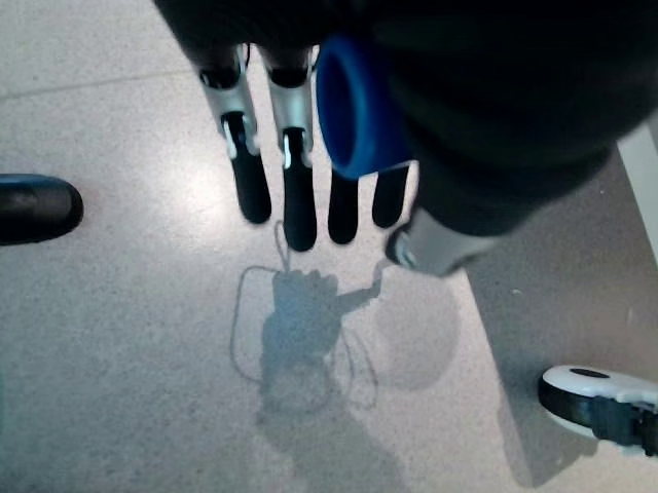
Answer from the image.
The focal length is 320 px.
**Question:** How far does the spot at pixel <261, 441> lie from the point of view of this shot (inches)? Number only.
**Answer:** 13.4

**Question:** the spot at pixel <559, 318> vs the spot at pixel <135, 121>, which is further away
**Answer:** spot at pixel <559, 318>

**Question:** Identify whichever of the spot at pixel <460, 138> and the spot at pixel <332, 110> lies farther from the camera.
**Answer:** spot at pixel <332, 110>

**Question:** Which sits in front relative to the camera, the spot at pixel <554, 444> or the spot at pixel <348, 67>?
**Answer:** spot at pixel <348, 67>

